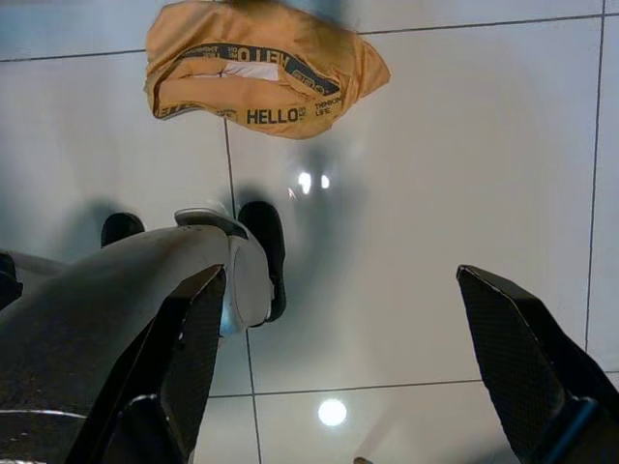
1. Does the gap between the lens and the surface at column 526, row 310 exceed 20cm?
no
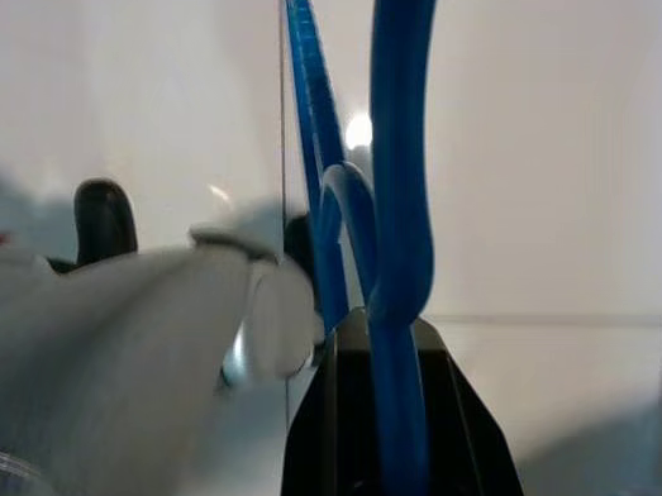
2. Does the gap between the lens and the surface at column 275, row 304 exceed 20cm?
yes
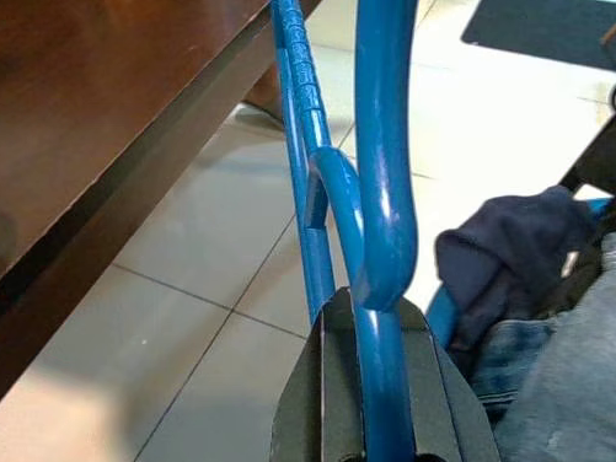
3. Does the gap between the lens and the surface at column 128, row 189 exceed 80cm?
no
